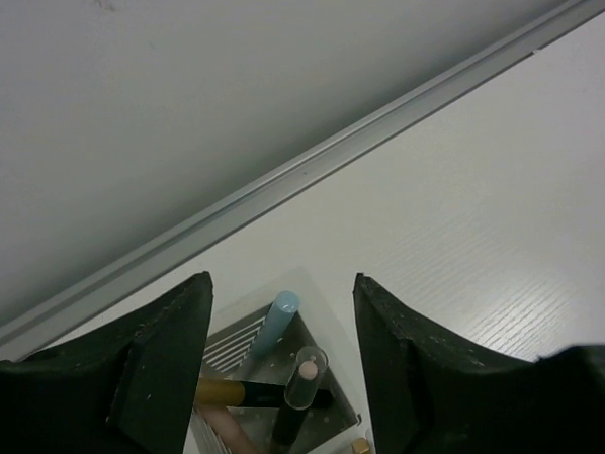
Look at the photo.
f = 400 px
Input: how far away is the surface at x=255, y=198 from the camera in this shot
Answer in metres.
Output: 0.420
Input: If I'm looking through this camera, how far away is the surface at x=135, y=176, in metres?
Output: 0.353
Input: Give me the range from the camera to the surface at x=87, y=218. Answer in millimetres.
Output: 355
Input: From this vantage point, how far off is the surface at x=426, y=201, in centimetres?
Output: 39.1
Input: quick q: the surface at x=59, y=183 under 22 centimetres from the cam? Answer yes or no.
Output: no
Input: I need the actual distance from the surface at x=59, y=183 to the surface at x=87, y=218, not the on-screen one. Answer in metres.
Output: 0.048
